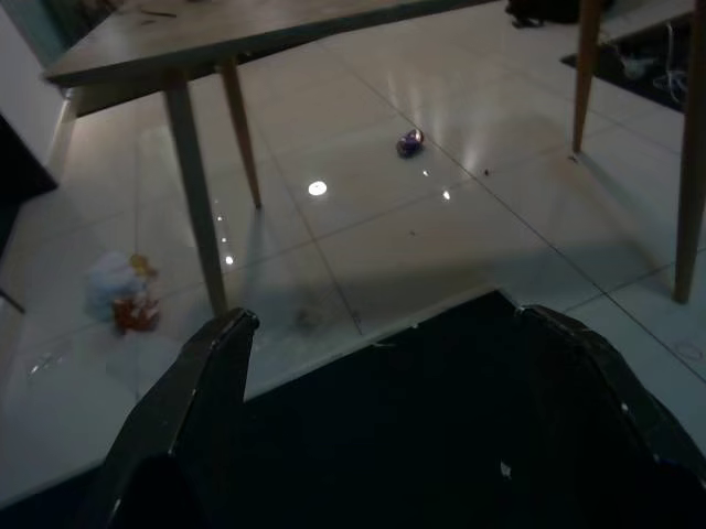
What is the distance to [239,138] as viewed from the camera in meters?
1.198

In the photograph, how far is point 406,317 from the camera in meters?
1.021

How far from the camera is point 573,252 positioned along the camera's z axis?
1080 mm

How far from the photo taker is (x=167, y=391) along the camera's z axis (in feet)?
0.249

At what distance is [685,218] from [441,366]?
545mm

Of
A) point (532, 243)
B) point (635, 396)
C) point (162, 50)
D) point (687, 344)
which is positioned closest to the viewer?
point (635, 396)

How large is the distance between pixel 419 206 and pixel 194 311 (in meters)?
0.670

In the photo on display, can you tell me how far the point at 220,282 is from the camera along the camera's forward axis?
0.898m

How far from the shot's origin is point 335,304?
1078 mm

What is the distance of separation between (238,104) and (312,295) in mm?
519

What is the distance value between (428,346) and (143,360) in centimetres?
66.5

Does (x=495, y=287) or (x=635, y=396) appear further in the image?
(x=495, y=287)

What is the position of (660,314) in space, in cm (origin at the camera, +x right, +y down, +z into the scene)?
(63.5, 11.0, 93.4)

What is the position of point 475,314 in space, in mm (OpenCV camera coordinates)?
(265, 117, 1001)

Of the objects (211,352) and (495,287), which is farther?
(495,287)

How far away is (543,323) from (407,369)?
2.817ft

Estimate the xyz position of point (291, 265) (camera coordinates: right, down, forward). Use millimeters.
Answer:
(-172, 7, 1193)

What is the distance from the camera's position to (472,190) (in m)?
1.295

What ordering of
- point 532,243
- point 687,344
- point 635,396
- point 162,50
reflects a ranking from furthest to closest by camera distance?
point 532,243 > point 687,344 > point 162,50 > point 635,396

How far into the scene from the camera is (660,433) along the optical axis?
6.6cm

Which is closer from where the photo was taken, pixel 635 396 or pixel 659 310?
pixel 635 396

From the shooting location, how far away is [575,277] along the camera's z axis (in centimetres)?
103.1

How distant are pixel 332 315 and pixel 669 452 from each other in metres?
1.005
